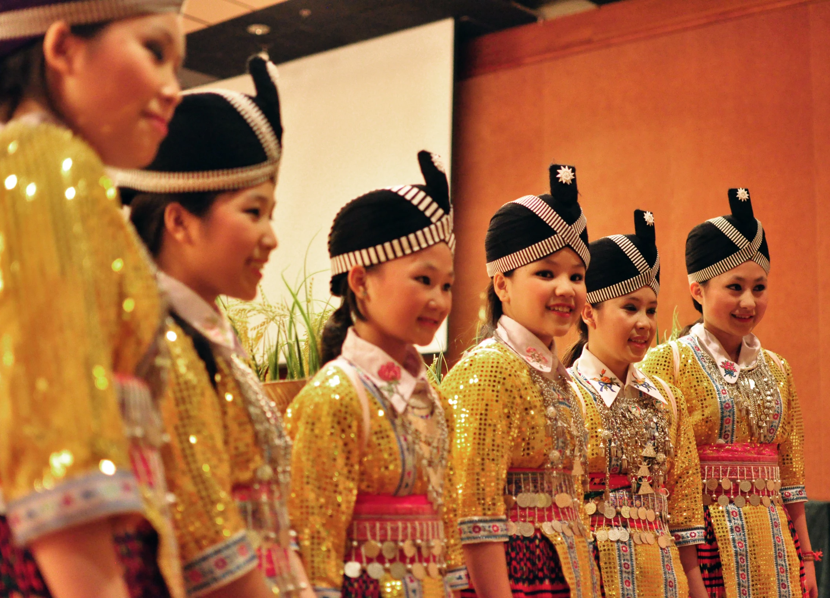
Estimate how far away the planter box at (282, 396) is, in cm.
250.6
